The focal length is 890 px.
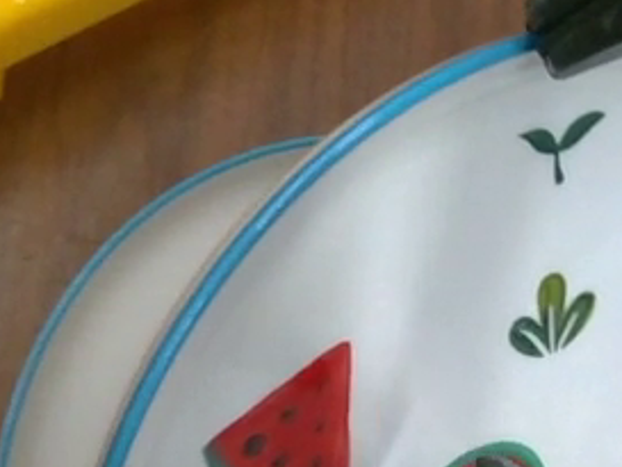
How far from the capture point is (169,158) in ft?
0.808

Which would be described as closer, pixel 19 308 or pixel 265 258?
pixel 265 258

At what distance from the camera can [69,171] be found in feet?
0.769

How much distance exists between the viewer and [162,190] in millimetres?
243

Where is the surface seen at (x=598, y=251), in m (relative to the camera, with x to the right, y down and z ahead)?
(0.057, 0.004, 0.181)

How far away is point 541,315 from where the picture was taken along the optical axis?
18.0 centimetres

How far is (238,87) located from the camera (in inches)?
10.22

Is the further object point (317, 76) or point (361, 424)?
point (317, 76)

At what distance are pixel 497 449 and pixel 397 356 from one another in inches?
1.53

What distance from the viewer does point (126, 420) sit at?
135mm

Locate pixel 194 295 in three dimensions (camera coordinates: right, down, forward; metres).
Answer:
(-0.018, 0.010, 0.136)

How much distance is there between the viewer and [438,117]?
0.147 metres

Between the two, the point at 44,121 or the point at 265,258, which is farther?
the point at 44,121

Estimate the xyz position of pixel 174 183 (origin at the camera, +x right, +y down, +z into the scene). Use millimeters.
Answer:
(-38, -13, 245)

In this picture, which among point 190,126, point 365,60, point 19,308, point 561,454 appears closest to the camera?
point 561,454

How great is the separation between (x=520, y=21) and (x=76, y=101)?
151 mm

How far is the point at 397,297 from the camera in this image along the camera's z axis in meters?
0.159

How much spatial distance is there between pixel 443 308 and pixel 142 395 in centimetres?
6.0

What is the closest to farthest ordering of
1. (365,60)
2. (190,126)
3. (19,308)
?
(19,308)
(190,126)
(365,60)

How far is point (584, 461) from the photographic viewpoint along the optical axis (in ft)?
0.649

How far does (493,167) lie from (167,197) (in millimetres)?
104
